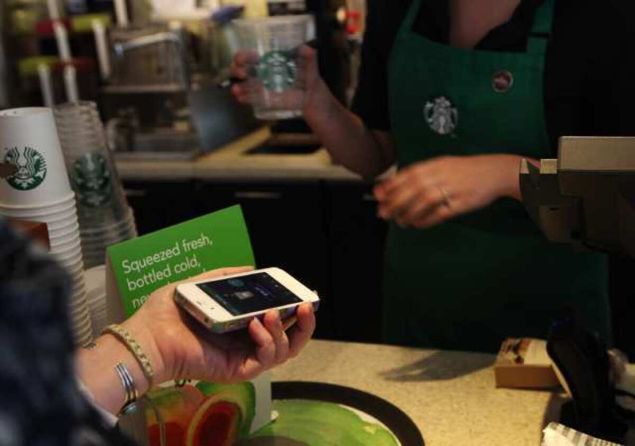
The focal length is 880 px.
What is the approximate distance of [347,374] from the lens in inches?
52.2

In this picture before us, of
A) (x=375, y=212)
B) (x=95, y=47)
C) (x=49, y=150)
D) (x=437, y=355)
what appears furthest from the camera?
(x=95, y=47)

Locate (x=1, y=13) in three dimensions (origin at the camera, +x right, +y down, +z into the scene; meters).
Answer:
(-1.16, -0.77, 3.24)

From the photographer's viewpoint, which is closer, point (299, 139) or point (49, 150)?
point (49, 150)

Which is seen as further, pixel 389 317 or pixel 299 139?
pixel 299 139

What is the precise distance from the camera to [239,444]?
1145mm

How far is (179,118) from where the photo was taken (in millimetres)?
2871

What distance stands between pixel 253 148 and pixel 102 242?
5.16 feet

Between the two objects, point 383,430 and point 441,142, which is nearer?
point 383,430

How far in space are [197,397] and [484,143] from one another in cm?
76

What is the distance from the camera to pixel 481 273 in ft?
5.30

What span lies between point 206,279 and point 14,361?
663mm

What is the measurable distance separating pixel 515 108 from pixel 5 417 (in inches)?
50.9

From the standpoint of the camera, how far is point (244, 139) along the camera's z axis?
3064mm

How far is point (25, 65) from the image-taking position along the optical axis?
10.3 ft

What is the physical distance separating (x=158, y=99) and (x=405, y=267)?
143cm

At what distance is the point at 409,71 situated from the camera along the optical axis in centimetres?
165

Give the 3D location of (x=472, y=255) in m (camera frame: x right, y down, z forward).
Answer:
(0.29, 0.06, 1.61)

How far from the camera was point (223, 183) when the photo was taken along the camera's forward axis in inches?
107

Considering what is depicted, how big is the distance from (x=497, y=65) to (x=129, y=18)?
83.9 inches

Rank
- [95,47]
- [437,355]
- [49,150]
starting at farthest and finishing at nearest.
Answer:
[95,47]
[437,355]
[49,150]

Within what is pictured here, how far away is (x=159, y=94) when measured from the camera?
9.37 ft

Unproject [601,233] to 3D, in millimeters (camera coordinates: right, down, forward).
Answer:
(334, 12, 1035)
